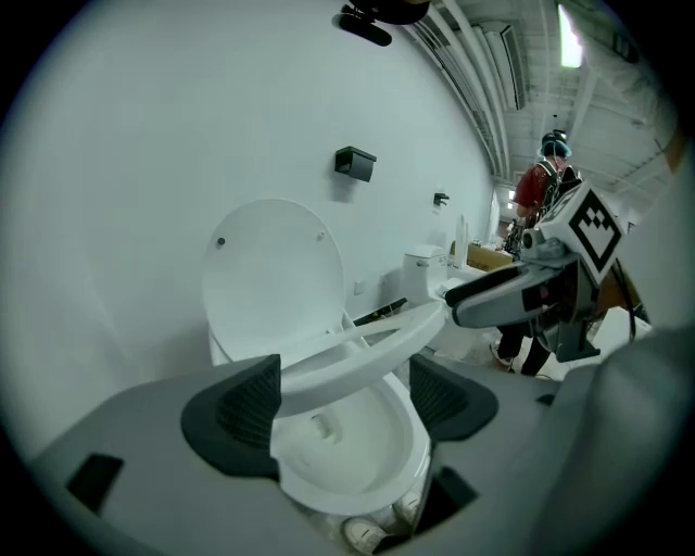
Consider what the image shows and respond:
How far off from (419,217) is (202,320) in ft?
5.21

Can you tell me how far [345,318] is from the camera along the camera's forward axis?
51.6cm

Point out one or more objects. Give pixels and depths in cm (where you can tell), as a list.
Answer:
- bowl (349,457)
- upright lid (272,261): 37.2 cm
- seat (357,353)

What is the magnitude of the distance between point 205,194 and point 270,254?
37.9 cm

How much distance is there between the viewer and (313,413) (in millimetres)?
442

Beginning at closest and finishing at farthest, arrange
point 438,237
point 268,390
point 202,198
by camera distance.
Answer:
1. point 268,390
2. point 202,198
3. point 438,237

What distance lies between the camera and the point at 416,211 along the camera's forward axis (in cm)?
122.0

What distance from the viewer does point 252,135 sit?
1.426 ft

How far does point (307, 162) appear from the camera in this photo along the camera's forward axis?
0.60 m

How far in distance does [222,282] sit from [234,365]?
1.056 ft

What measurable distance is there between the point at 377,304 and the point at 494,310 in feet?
3.93

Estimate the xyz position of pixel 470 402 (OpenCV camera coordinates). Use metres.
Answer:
(0.040, 0.041, 0.037)

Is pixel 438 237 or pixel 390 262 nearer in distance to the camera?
pixel 390 262

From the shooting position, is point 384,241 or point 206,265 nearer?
point 206,265

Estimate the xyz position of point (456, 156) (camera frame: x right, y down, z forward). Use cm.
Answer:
(130.8, -141.2, 145.5)

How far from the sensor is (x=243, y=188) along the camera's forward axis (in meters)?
0.50

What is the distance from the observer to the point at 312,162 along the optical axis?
61.4 centimetres

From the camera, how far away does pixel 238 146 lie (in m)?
0.42
